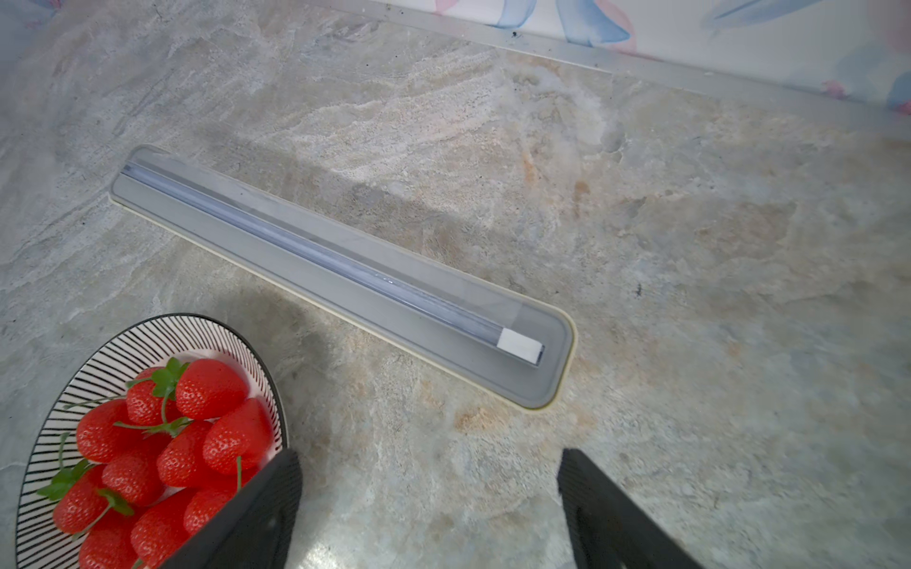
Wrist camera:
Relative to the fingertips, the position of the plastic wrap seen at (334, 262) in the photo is higher.
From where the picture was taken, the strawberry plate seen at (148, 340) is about 246 mm away.
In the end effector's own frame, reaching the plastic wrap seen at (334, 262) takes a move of 64 mm to the left, 11 mm up and 119 mm forward.
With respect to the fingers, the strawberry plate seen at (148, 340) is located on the left.
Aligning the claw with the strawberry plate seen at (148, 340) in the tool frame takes 223 mm to the left and 58 mm down.
